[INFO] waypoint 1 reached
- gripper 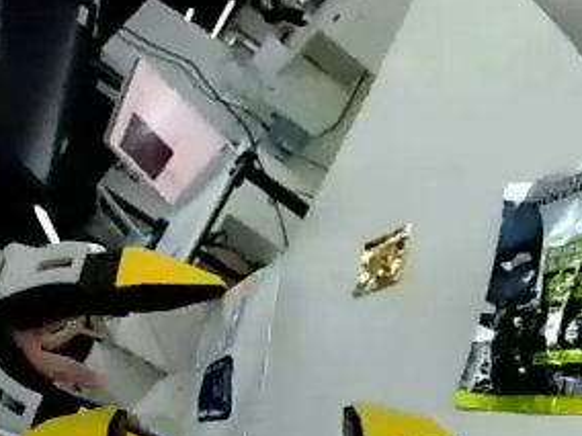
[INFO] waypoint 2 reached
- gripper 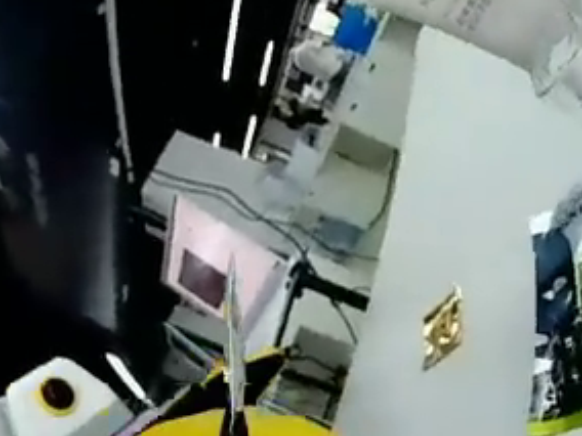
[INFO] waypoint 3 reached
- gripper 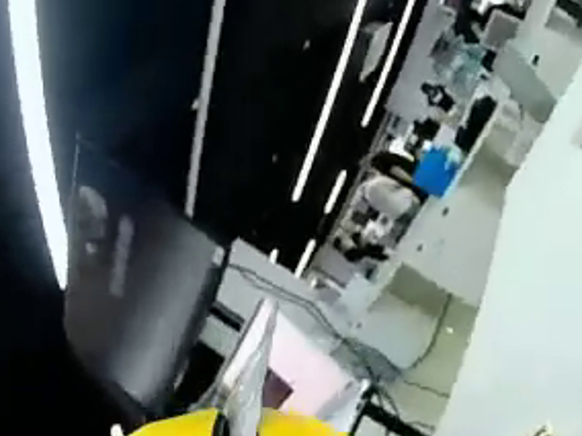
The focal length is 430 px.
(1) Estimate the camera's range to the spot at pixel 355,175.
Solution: 643.4 centimetres
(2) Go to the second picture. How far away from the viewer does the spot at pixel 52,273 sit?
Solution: 94.7 centimetres
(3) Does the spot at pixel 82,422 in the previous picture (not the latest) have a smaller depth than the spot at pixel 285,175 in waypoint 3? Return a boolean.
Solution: true
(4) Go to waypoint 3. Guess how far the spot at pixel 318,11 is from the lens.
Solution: 415.4 centimetres
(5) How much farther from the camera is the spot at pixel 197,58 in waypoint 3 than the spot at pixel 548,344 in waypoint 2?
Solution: 282.3 centimetres
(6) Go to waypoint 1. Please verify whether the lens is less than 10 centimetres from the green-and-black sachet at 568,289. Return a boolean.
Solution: false
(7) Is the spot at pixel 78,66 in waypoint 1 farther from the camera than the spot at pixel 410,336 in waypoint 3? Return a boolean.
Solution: false
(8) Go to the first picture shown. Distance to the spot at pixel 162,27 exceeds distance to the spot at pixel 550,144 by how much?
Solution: 397.0 centimetres
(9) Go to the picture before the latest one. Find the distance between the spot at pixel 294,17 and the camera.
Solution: 568.7 centimetres
